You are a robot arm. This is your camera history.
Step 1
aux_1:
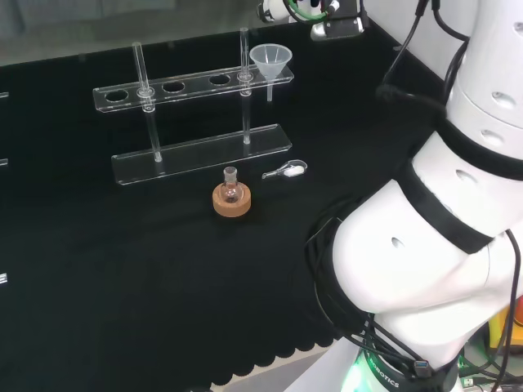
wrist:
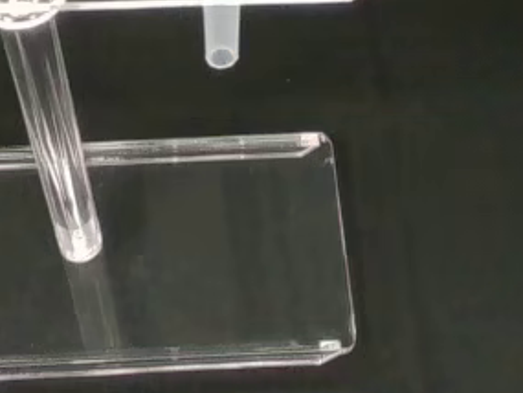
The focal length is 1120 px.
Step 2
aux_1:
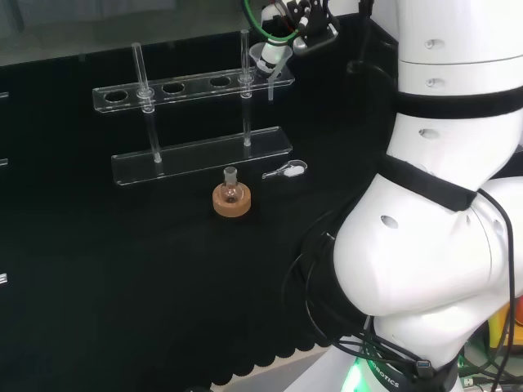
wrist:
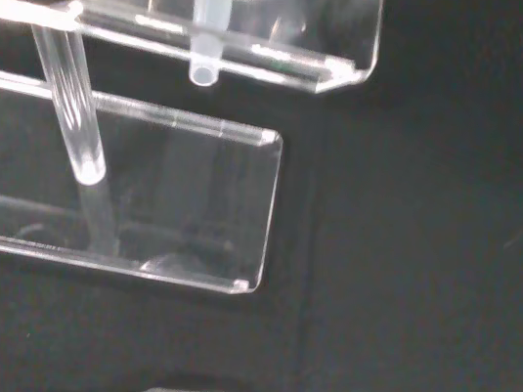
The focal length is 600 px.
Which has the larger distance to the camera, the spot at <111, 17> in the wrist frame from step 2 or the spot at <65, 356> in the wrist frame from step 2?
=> The spot at <65, 356> in the wrist frame from step 2.
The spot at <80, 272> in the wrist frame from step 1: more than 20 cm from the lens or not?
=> Yes.
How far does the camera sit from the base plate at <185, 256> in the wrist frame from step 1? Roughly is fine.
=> 42 cm.
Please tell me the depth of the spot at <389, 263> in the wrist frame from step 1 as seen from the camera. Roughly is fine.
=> 43 cm.
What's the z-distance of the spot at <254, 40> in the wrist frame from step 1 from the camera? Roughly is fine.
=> 49 cm.
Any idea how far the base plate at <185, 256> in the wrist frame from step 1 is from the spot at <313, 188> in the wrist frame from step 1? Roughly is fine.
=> 6 cm.
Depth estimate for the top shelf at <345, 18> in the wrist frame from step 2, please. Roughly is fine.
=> 17 cm.
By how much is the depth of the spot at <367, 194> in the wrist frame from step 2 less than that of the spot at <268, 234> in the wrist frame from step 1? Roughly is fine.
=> 7 cm.
